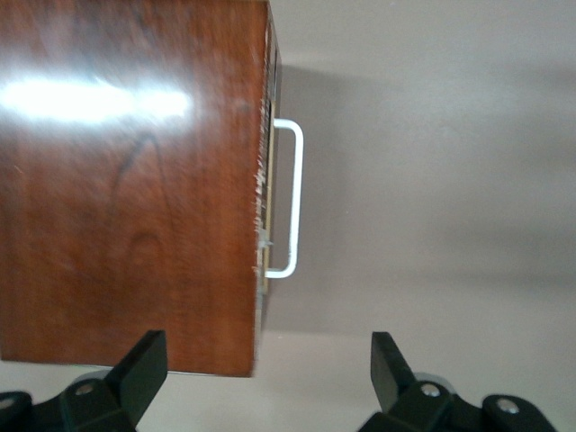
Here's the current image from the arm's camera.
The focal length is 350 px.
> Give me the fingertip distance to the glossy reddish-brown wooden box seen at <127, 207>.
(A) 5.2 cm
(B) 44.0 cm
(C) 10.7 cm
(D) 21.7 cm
(D)
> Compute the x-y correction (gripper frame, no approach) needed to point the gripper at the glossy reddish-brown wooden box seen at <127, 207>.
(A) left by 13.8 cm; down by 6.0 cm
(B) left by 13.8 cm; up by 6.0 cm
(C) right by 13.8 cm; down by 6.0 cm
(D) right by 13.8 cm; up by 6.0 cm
(B)
